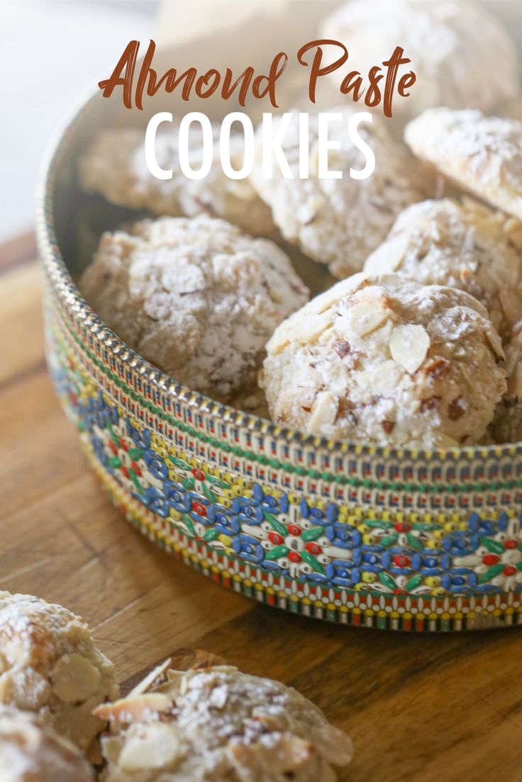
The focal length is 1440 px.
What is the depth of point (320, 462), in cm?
28.6
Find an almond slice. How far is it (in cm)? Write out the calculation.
Position in the image: (135, 707)
Edges: (93, 714), (171, 701)
Size in the image = sqrt((171 - 93)^2 + (714 - 701)^2) = 79 px
True size ≈ 1.5 cm
Distance from the camera = focal length * true size / size in the image = 1440 * 1.5 / 79 = 27.3 cm
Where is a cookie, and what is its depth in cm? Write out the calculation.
Position in the image: (386, 365)
Edges: (264, 362), (501, 369)
Size in the image = sqrt((501 - 264)^2 + (369 - 362)^2) = 237 px
True size ≈ 5.0 cm
Distance from the camera = focal length * true size / size in the image = 1440 * 5.0 / 237 = 30.4 cm
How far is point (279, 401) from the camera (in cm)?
30.9
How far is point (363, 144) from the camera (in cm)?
36.5
